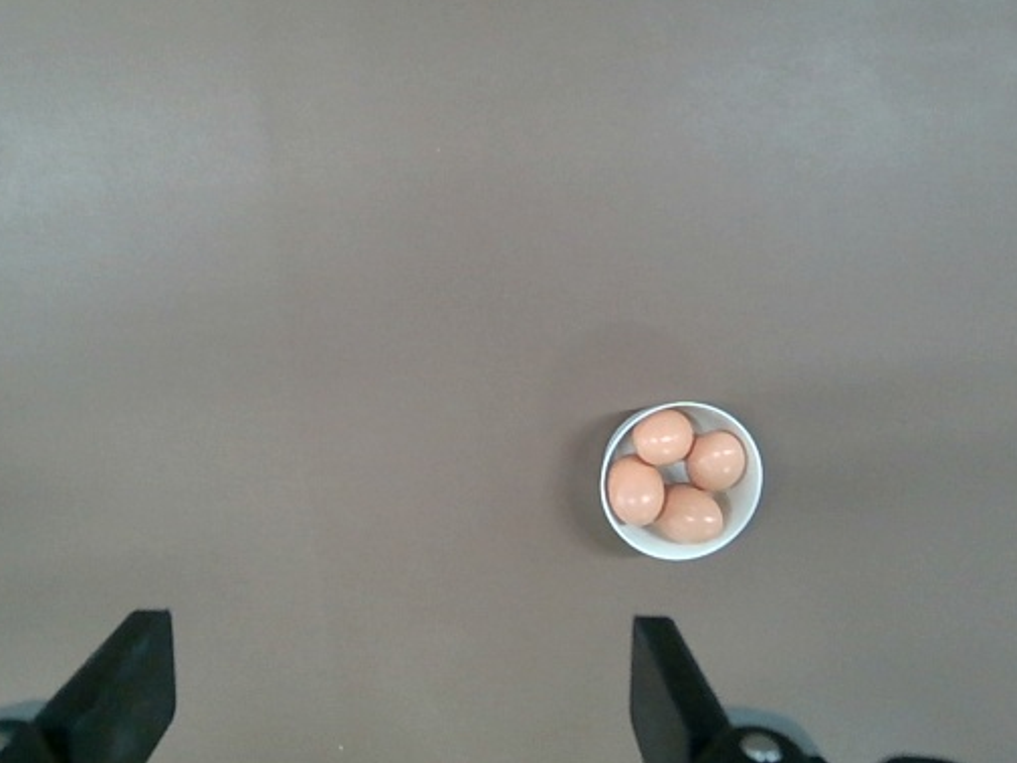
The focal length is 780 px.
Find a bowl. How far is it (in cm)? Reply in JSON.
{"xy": [741, 501], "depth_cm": 56.8}
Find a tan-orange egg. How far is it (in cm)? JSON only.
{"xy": [691, 517], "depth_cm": 55.4}
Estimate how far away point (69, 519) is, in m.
0.60
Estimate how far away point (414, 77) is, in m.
0.56
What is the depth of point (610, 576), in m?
0.62
